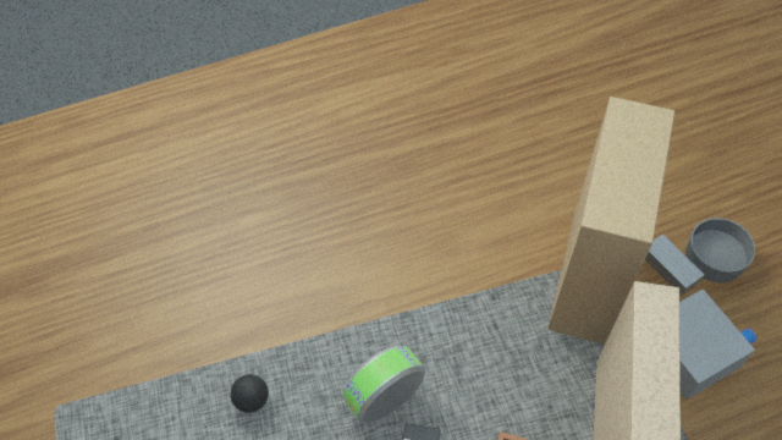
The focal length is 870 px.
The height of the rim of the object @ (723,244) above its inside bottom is 22mm.
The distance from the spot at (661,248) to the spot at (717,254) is 70mm.
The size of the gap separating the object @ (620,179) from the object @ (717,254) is 69mm.
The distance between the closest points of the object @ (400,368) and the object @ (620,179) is 154mm.
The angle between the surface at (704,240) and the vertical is 89°.
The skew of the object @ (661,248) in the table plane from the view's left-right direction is 55°.
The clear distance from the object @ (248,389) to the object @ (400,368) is 82mm.
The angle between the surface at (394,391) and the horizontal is 90°.
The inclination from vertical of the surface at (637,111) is 90°.
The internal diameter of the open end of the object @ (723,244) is 69mm.
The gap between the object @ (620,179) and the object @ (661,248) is 21mm.
